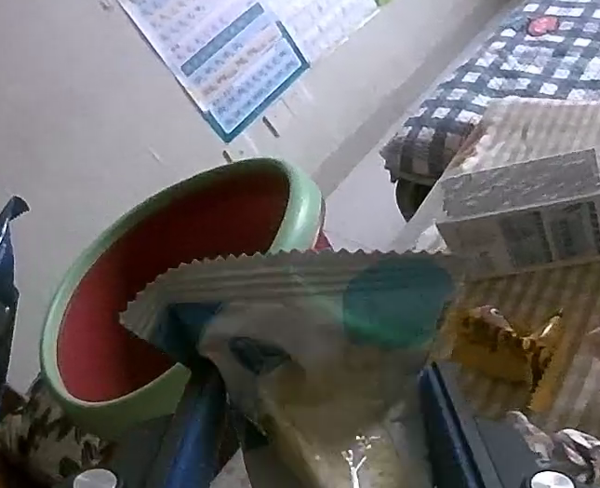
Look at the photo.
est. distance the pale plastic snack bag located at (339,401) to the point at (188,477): 3.3 cm
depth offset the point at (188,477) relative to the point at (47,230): -132.3 cm
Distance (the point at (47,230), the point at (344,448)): 147.2 cm
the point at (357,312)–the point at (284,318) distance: 1.3 cm
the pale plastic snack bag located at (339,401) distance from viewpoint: 10.5 cm
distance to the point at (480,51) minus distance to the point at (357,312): 98.4 cm
